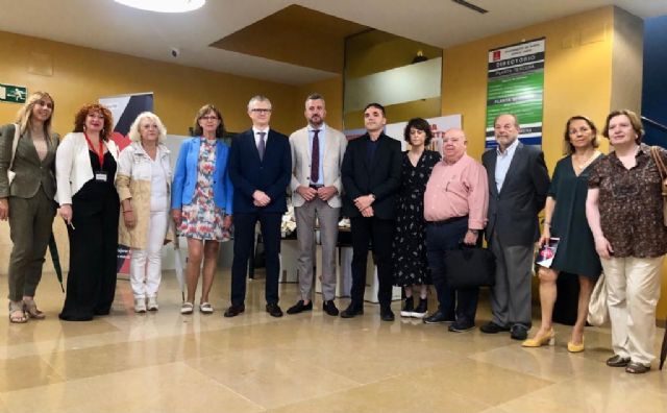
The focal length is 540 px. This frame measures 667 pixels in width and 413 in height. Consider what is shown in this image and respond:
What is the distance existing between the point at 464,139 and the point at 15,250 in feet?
10.5

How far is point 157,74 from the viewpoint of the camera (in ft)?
23.8

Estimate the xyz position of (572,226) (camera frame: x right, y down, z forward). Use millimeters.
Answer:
(1453, 123, 3270)

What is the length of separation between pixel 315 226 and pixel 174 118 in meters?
3.98

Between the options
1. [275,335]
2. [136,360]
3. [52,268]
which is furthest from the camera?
[52,268]

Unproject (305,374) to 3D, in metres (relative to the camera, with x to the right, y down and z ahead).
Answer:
(-0.14, 0.85, 2.71)

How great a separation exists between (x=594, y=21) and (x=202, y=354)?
4391mm

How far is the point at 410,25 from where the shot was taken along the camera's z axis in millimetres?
5492

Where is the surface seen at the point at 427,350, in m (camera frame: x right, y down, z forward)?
(0.57, 0.87, 3.23)

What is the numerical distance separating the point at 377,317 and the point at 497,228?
3.81 feet

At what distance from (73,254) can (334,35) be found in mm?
5130

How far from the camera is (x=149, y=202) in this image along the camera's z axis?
402cm

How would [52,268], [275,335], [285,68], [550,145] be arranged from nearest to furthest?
1. [275,335]
2. [550,145]
3. [52,268]
4. [285,68]

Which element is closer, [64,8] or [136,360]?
[136,360]

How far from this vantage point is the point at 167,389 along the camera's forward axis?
8.03 feet

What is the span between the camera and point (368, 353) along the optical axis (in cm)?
313

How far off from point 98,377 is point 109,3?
3.88m

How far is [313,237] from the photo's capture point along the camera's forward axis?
4129 millimetres

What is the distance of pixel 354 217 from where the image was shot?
400 centimetres

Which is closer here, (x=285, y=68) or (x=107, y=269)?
(x=107, y=269)

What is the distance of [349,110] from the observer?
775 cm

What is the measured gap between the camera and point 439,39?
5.86 metres

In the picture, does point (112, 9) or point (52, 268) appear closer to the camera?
point (112, 9)
